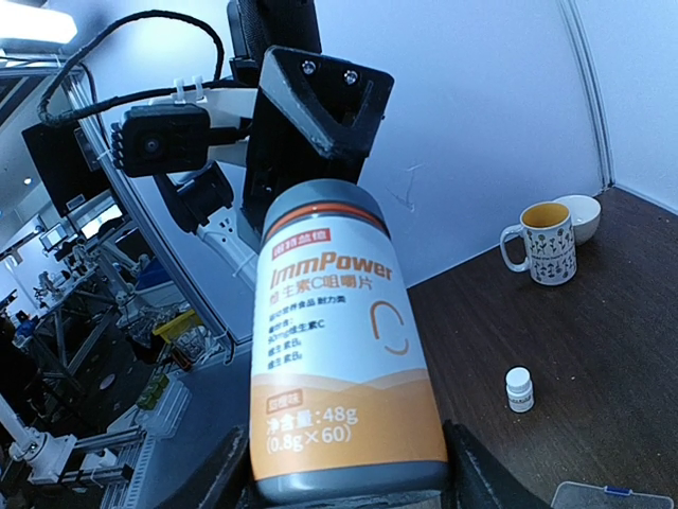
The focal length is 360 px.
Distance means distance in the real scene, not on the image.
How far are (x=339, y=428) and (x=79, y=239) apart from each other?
4477 mm

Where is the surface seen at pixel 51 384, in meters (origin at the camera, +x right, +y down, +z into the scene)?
(-2.636, 1.191, 2.332)

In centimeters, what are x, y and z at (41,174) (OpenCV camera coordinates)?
(-66.4, -17.0, 58.2)

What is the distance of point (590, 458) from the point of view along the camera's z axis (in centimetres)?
28.8

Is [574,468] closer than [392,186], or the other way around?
[574,468]

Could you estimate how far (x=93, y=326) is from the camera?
3.432 metres

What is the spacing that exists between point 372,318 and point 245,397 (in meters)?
0.642

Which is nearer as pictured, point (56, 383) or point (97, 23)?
point (97, 23)

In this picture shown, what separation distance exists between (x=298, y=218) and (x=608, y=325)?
514 millimetres

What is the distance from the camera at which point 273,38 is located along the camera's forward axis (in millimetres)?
216

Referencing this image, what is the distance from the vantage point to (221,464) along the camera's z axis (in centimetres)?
7.0

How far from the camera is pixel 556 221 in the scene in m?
0.530

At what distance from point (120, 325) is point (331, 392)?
1434mm

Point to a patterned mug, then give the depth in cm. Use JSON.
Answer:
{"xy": [546, 242], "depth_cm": 49.8}

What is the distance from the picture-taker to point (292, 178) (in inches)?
8.18

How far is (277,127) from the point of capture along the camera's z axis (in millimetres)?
181

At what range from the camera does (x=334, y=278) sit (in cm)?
9.8

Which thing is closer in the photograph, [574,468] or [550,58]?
[574,468]
